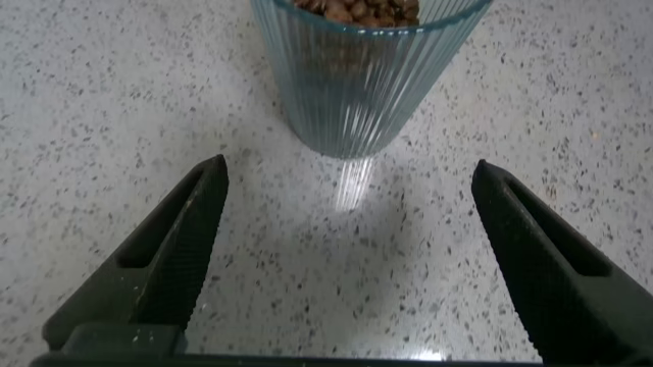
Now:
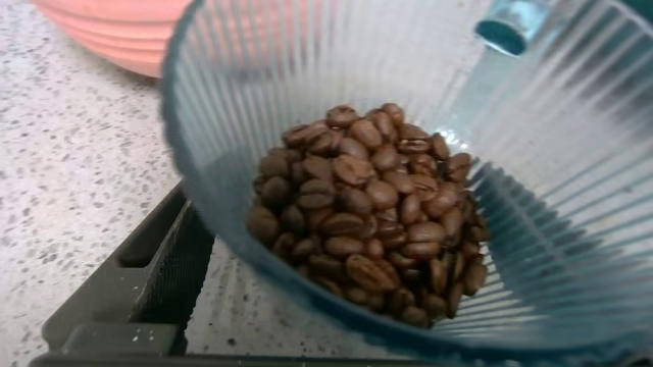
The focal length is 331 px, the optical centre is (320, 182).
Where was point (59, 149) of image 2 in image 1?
[116, 23]
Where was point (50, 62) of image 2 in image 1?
out of view
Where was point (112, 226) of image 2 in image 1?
[172, 70]
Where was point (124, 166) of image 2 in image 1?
[168, 30]
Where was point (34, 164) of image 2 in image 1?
[102, 36]
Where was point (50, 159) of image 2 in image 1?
[112, 31]
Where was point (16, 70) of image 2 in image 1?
out of view
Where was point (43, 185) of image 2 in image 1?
[114, 49]
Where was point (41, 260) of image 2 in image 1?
[131, 96]
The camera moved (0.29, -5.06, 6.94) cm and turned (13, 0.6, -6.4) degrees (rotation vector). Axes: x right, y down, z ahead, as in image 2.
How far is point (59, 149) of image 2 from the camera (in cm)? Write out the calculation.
Same point in image 1: (116, 23)
Lens distortion: small
With the camera's turn undone = (116, 23) rotated by (-13, -0.6, 6.4) degrees = (142, 87)
Disparity in x = 142 - 59 = 83 px
Pixels from centre = 142 - 320 = -178 px
Depth = (focal length * move right - pixels from centre * move ahead) / disparity = (331 * 0.29 - (-178) * 6.94) / 83 = (95.99 - (-1235.32)) / 83 = 1331.31 / 83 = 16.0 cm
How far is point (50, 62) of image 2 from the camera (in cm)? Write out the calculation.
Same point in image 1: out of view, so can't triangulate
Depth by eye: about 18.7 cm
